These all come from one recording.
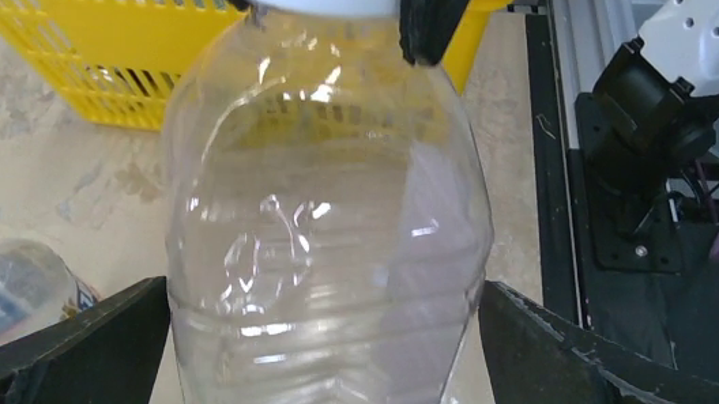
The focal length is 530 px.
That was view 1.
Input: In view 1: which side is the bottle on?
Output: left
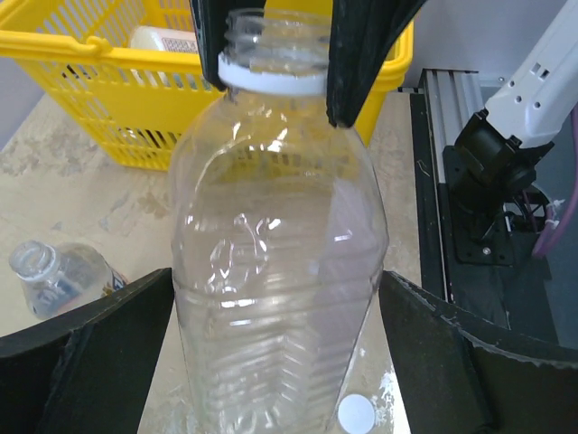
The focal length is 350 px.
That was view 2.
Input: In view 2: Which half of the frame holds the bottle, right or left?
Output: left
